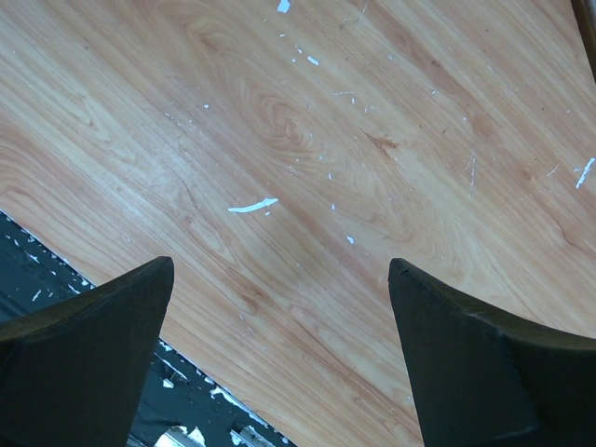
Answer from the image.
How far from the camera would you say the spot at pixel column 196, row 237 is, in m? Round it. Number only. 0.25
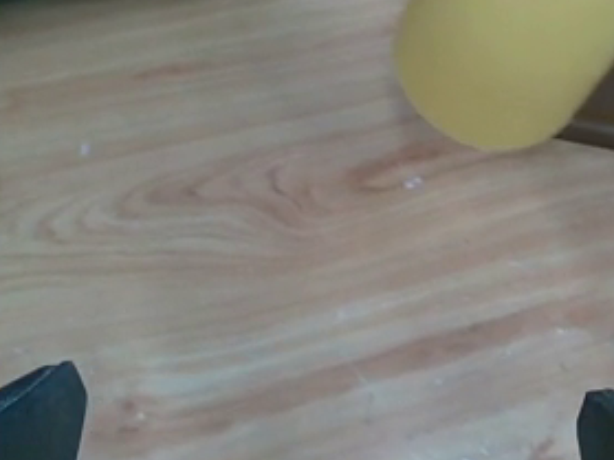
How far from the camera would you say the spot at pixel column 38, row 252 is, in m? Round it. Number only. 0.41
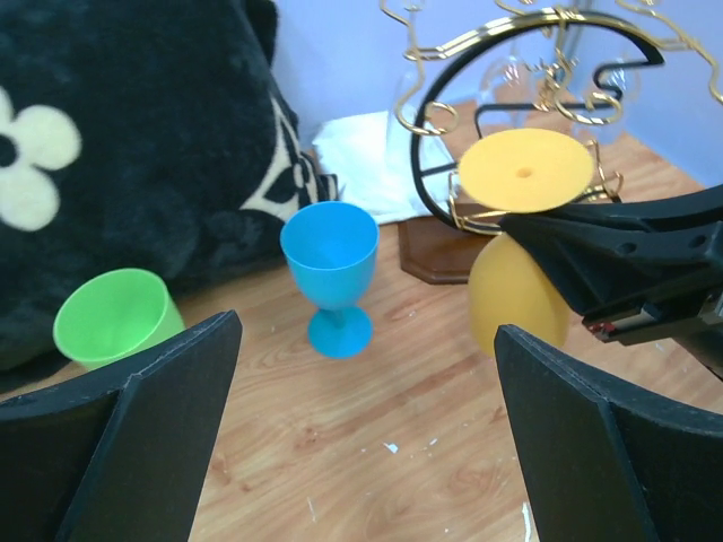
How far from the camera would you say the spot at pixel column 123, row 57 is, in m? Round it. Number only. 0.37
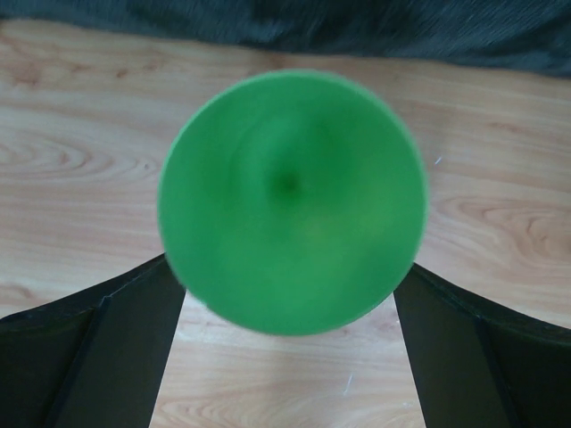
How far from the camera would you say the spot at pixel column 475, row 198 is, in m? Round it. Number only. 0.27
